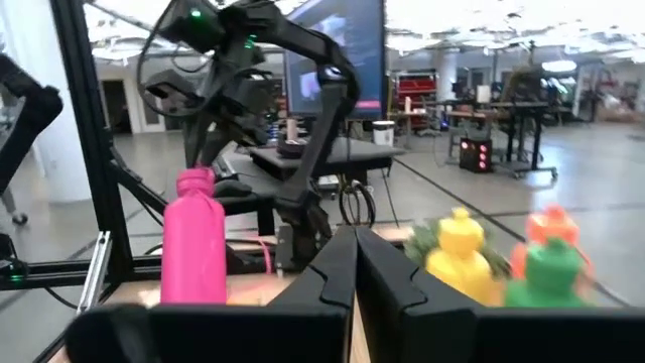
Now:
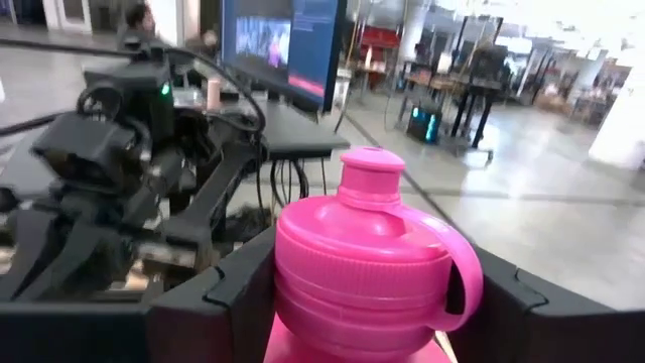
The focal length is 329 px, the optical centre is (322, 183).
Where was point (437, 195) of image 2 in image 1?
[503, 216]
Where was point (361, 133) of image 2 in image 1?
[413, 172]
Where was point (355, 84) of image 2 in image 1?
[399, 131]
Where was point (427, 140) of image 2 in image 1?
[482, 168]
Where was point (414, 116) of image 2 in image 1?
[464, 148]
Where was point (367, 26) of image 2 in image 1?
[401, 78]
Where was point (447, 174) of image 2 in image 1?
[510, 197]
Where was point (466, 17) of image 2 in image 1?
[496, 49]
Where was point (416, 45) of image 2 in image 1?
[453, 85]
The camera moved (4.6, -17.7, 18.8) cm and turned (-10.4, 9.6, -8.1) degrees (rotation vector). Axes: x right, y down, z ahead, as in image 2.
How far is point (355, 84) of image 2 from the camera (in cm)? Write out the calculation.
Same point in image 1: (399, 131)
Lens distortion: small
Corrected for the turn = (399, 131) rotated by (10.4, -9.6, 8.1) degrees = (356, 78)
Parallax in y = 78 - 84 = -6 px, too small to triangulate
Depth ~ 608.2 cm
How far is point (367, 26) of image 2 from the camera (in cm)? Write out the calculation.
Same point in image 1: (401, 78)
Lens distortion: small
Corrected for the turn = (401, 78) rotated by (10.4, -9.6, 8.1) degrees = (367, 21)
Parallax in y = 21 - 26 = -5 px, too small to triangulate
Depth ~ 568.6 cm
